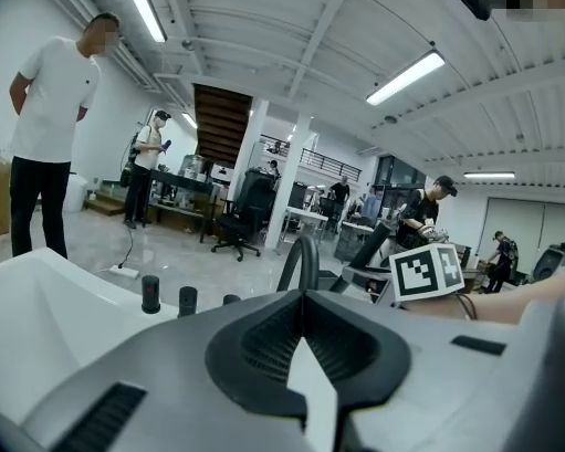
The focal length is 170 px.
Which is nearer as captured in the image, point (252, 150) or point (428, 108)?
point (428, 108)

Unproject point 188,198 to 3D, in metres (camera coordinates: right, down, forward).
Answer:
(-1.686, -0.464, 2.794)

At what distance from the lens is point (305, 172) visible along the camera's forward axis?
5.36 metres

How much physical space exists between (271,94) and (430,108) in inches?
105.03

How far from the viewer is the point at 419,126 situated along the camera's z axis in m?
2.19

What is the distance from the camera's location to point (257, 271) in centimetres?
206.5

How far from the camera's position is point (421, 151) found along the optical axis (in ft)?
9.77

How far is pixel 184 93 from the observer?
3.06m

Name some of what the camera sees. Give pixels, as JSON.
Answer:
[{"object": "spout", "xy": [303, 258]}]

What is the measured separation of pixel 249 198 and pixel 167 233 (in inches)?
54.87

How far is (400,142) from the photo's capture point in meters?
2.98

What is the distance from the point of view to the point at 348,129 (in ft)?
9.60

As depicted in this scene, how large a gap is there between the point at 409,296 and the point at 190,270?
191.0cm

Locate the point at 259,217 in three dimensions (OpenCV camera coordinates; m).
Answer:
(-0.312, -0.116, 2.234)

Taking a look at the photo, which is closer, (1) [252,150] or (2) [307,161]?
(1) [252,150]

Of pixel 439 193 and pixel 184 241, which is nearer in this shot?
pixel 439 193

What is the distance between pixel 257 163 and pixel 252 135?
116.4cm

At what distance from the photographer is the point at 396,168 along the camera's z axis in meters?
4.62
